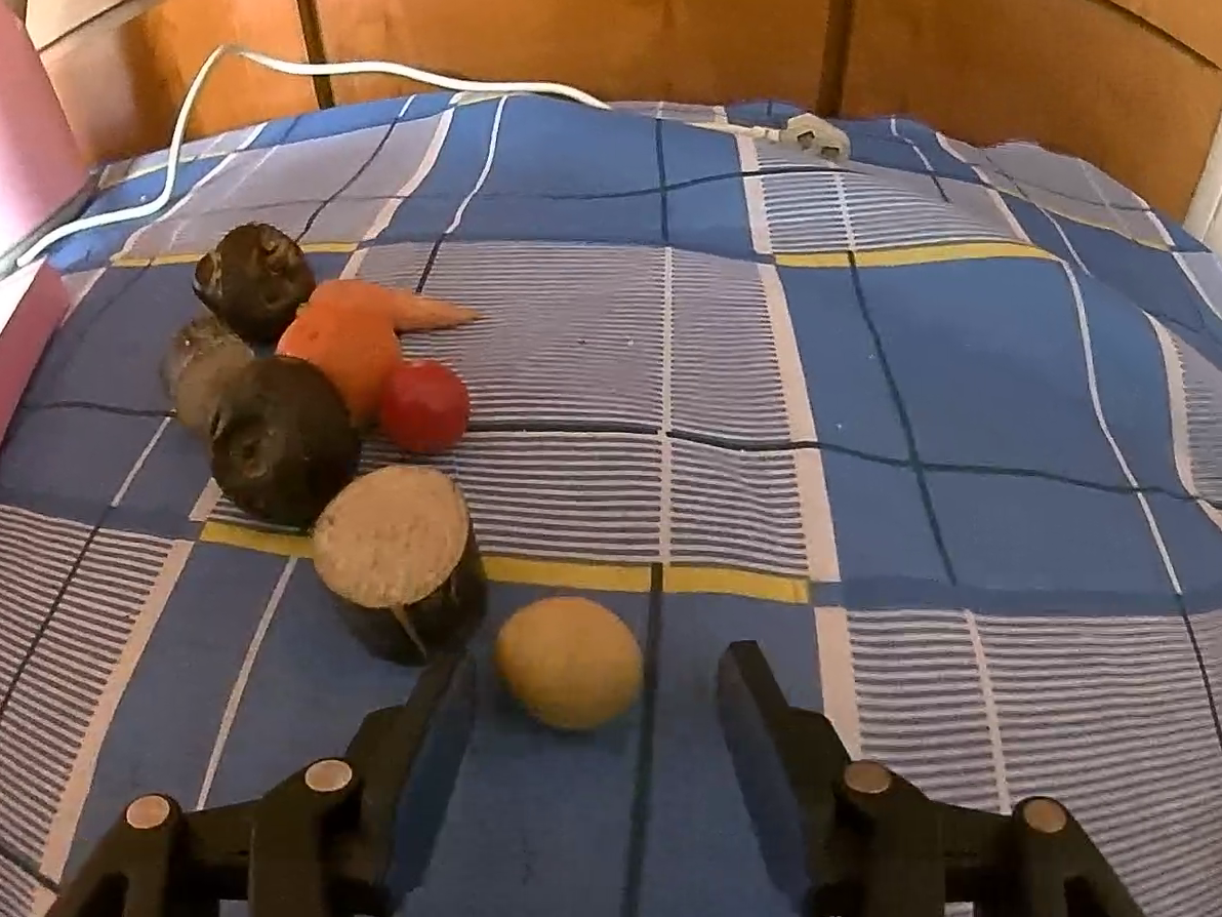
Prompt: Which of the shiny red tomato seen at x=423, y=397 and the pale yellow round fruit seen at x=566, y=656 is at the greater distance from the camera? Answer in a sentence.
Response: Seen from the camera, of the shiny red tomato seen at x=423, y=397 and the pale yellow round fruit seen at x=566, y=656 the further one is the shiny red tomato.

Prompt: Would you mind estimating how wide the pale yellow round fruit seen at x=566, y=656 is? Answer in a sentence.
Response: The physical width of the pale yellow round fruit seen at x=566, y=656 comes out to 1.0 in.

